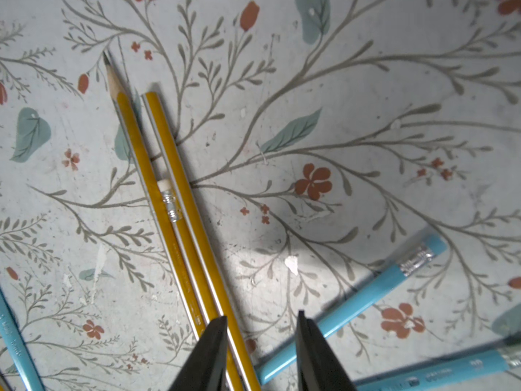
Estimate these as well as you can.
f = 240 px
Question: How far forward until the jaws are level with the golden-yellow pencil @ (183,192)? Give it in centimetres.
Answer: 4.0 cm

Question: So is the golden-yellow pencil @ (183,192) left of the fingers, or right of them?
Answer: left

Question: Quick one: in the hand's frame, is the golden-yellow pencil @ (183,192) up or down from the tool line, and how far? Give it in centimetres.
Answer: up: 3.6 cm

